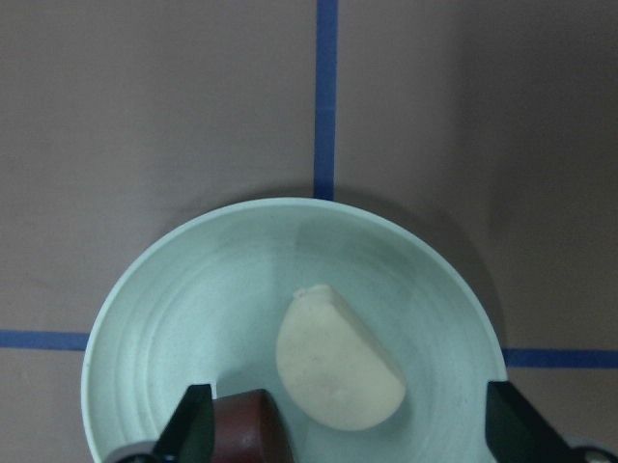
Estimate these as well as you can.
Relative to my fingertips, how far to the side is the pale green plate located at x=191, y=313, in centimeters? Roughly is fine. 7 left
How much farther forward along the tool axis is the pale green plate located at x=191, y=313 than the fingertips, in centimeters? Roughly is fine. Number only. 7
